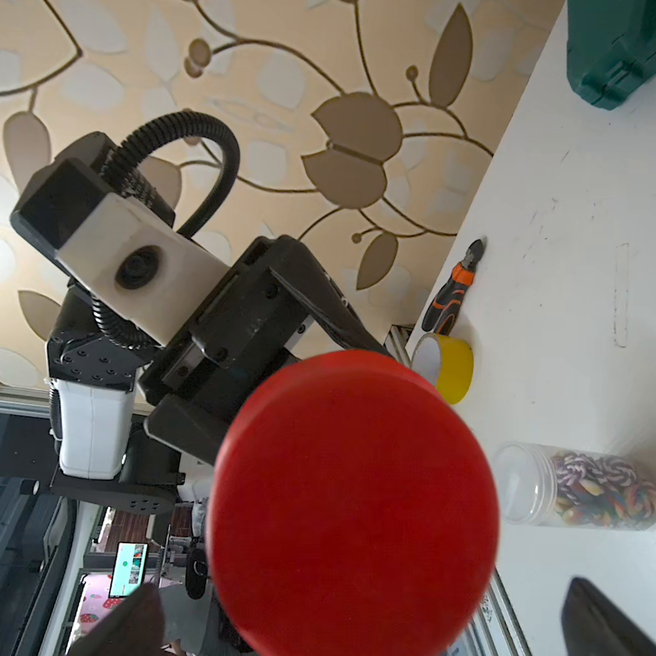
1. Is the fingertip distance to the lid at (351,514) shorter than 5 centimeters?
yes
